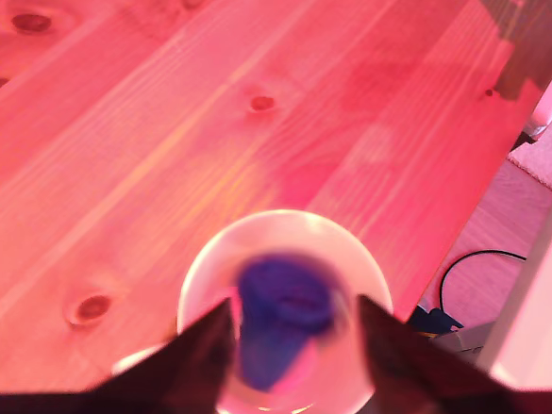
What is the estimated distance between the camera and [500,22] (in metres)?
0.335

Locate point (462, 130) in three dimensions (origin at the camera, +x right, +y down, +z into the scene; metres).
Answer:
(0.129, -0.053, 0.296)

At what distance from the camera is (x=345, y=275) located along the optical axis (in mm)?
185

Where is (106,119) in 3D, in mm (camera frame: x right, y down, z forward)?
(-103, -53, 260)

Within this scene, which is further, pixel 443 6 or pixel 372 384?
pixel 443 6

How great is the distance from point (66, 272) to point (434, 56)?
0.283m

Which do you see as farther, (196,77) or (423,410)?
(196,77)

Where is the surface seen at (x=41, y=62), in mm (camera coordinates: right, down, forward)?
(-144, -89, 265)

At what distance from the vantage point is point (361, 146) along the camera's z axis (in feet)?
0.919

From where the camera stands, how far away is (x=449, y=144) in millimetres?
291

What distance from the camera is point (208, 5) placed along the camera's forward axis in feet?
0.980

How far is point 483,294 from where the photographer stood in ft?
3.507

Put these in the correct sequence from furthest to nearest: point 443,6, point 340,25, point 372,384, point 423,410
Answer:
point 443,6, point 340,25, point 372,384, point 423,410

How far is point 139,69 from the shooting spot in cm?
27.4

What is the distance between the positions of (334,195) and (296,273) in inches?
3.55

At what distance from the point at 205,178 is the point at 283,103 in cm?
7.5

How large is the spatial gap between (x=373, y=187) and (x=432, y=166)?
4.6 centimetres

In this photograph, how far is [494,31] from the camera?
33.1 cm

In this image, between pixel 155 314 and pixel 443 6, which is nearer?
pixel 155 314

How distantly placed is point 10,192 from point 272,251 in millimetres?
155

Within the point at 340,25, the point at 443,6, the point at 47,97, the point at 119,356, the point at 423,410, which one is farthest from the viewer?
the point at 443,6

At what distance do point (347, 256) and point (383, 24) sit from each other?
0.214m

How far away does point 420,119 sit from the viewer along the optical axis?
0.294 meters
